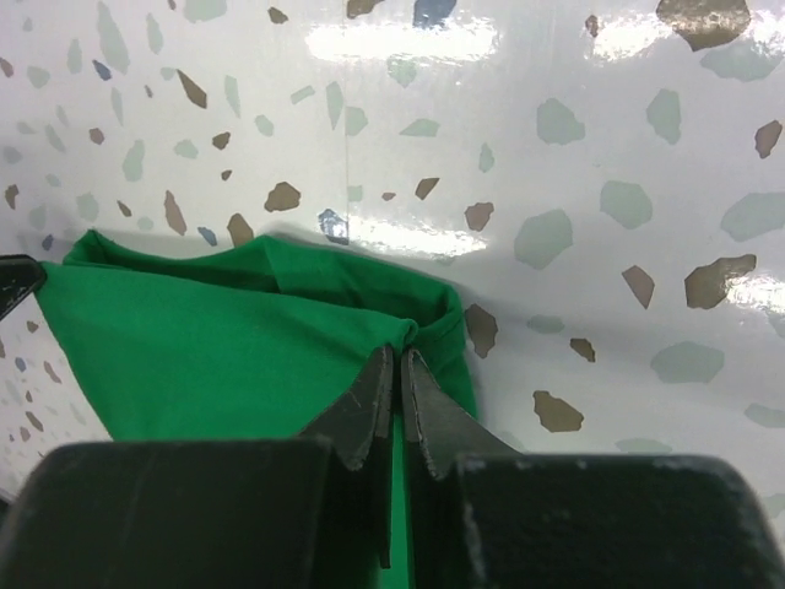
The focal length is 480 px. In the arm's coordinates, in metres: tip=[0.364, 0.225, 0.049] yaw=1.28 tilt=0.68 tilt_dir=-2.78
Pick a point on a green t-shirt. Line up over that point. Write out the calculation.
Green t-shirt: pixel (220, 344)
Spot straight below the gripper: (423, 336)
Gap right in the image ≈ -0.095 m
Gap up in the image ≈ -0.021 m
Image right, in the arm's axes = (cos(yaw), sin(yaw)) = (cos(1.28), sin(1.28)) = (0.287, 0.958)
Image up, in the arm's axes = (-sin(yaw), cos(yaw)) = (-0.958, 0.287)
Move = gap right × image right + gap up × image up = -0.095 × (0.287, 0.958) + (-0.021) × (-0.958, 0.287) = (-0.007, -0.097) m
Target = tip + move = (0.364, 0.225) + (-0.007, -0.097) = (0.357, 0.128) m
Distance to move = √((-0.007)² + (-0.097)²) = 0.097 m
Lined up to begin with (within 0.02 m)? 0.097 ≥ 0.02, so no
